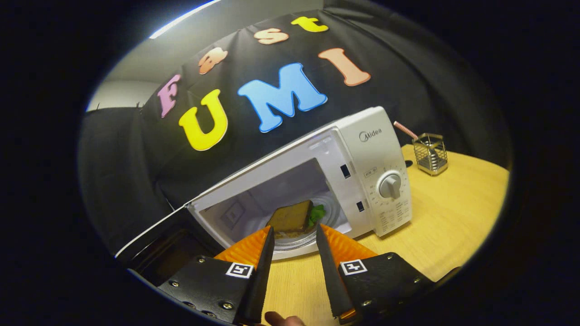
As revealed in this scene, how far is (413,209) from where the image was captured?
227mm

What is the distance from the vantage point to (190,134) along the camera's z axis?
2.147 ft

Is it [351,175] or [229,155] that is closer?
[351,175]

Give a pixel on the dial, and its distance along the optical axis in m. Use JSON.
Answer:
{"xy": [390, 185], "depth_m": 0.171}

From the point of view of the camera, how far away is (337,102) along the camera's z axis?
54.5cm

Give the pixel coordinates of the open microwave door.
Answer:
[157, 235]

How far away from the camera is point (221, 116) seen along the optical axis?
62.4 centimetres

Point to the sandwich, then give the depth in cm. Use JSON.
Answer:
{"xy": [290, 219], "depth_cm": 31.8}

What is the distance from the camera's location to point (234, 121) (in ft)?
2.047

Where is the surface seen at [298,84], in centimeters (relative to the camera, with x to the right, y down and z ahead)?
(2.0, -41.9, 54.5)

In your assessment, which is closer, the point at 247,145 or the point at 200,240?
the point at 200,240

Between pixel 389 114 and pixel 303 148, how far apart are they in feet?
1.867

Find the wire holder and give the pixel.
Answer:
(431, 154)

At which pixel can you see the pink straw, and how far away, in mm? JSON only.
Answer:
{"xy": [404, 130], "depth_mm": 294}

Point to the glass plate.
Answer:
(333,213)

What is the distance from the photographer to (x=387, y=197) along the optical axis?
0.179m

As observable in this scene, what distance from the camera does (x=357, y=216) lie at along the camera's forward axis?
0.738 ft

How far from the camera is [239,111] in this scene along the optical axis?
0.609 metres

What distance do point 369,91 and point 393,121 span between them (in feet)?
0.604

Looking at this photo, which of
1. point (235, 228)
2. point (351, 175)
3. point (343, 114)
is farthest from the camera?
point (343, 114)

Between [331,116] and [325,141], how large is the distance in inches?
17.46

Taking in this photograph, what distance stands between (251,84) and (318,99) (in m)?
0.324

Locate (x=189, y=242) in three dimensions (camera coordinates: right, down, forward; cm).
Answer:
(-21.0, 16.9, 20.4)
